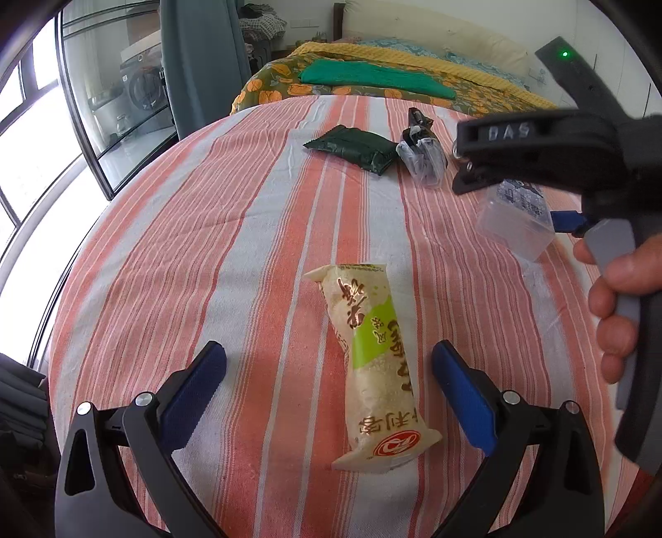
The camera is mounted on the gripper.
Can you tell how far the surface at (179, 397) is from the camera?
6.8cm.
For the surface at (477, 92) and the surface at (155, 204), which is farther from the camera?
The surface at (477, 92).
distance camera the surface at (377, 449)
6.9cm.
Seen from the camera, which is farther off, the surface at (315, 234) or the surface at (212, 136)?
The surface at (212, 136).
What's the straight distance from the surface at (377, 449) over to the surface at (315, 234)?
12.2cm.
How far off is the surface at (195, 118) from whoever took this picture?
119.8cm.
